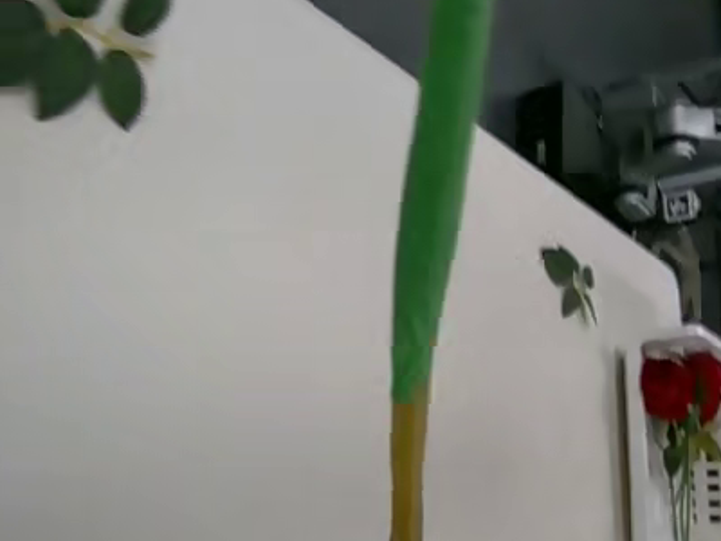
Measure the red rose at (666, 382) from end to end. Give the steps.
True size ≈ 8.9 cm
Endpoints: (666, 359), (666, 421)
Size in pixels = 421 − 359 = 62 px
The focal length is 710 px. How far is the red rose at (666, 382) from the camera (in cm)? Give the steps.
Depth = focal length × true size ÷ size in pixels = 710 × 8.9 ÷ 62 = 101.9 cm
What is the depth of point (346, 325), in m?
0.575
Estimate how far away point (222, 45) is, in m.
0.497
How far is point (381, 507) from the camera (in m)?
0.584
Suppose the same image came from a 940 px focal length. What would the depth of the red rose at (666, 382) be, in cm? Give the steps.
Depth = focal length × true size ÷ size in pixels = 940 × 8.9 ÷ 62 = 134.9 cm
